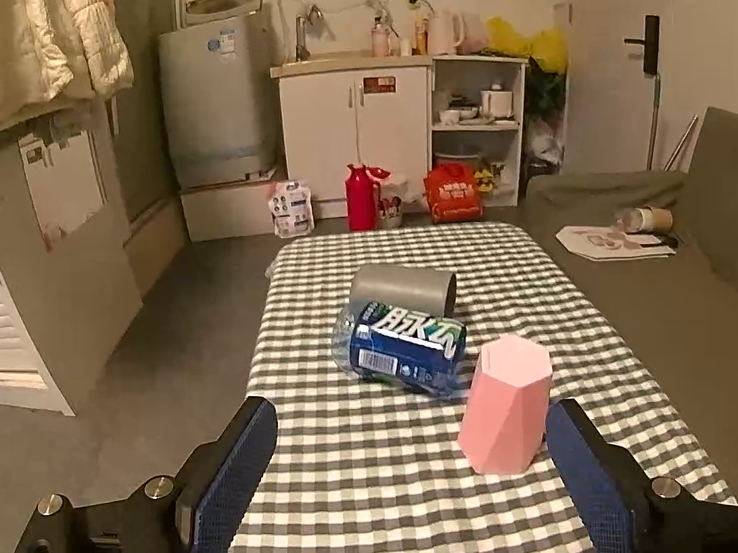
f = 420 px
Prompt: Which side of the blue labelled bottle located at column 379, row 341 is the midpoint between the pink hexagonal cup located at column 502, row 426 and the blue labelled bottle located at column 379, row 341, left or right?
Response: right

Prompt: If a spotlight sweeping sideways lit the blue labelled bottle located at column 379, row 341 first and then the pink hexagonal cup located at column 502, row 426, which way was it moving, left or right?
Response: right

